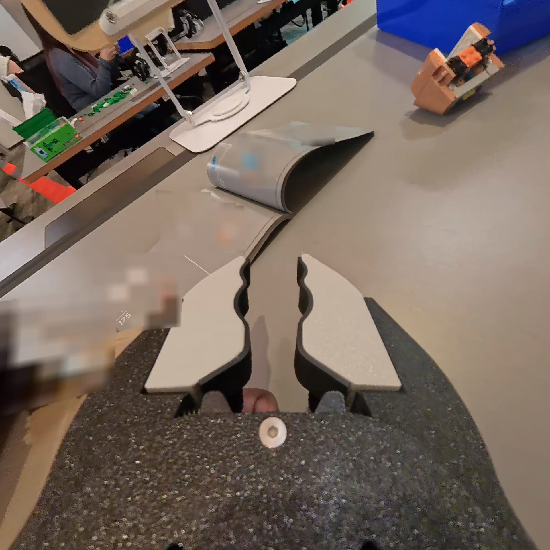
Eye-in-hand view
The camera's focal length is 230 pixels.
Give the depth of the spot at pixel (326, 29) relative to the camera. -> about 20.0 in
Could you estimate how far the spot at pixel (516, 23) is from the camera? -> about 9.2 in
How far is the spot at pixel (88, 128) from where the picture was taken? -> about 50.5 in
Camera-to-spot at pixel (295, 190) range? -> about 10.1 in
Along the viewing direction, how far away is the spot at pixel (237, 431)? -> about 2.0 in
